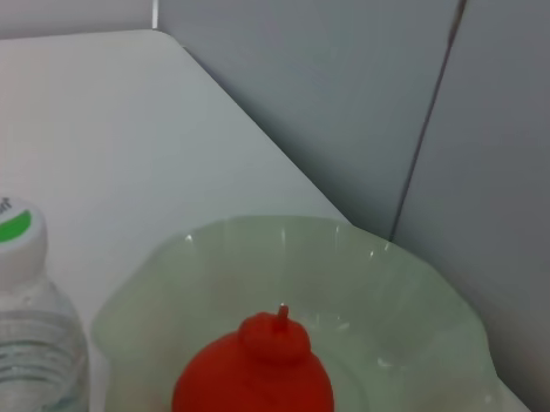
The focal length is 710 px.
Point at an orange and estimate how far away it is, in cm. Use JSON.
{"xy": [256, 396], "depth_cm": 34.7}
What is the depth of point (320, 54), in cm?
59.1
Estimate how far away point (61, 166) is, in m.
0.57
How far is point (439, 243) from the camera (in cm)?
52.3
